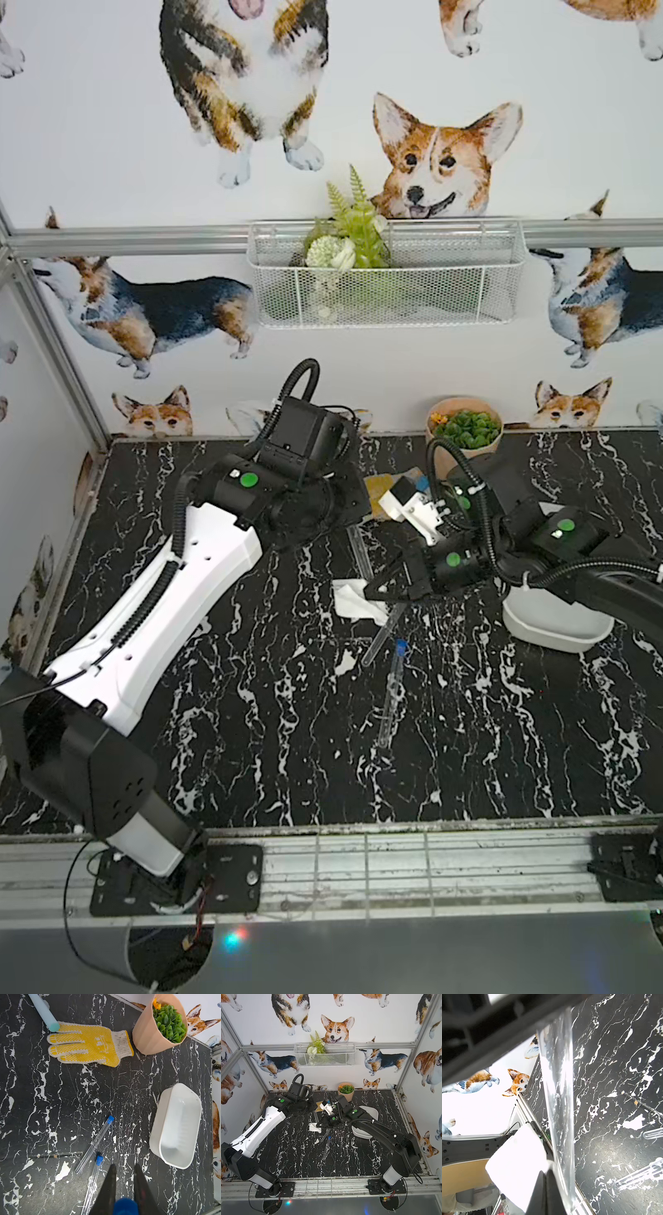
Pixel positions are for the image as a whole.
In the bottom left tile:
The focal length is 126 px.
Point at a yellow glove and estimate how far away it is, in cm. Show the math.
Position in the image: (89, 1044)
Opposite edges: (47, 1040), (133, 1050)
Size in the image = √((133 - 47)² + (1050 - 1040)²) = 87 px
Actual size ≈ 23.4 cm
Depth = focal length · actual size / size in the image = 126 · 23.4 / 87 = 33.9 cm
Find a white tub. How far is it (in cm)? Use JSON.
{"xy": [177, 1125], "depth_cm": 49.0}
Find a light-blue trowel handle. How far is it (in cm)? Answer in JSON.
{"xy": [42, 1009], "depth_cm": 28.2}
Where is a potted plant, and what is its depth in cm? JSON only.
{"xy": [160, 1025], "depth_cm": 32.9}
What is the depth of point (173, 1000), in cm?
35.4
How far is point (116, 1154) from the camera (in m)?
0.365
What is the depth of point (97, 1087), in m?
0.354
